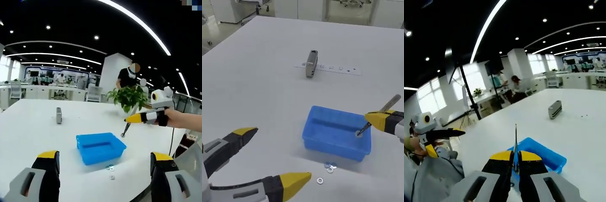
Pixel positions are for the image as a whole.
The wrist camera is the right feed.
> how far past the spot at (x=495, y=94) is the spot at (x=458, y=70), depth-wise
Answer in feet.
approx. 5.1 feet
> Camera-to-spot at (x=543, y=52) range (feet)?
approx. 16.8 feet
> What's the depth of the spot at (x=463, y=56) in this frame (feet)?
approx. 10.8 feet
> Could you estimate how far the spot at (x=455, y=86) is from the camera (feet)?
approx. 12.4 feet
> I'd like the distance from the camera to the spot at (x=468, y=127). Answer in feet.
approx. 2.3 feet
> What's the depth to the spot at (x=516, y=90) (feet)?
approx. 7.8 feet
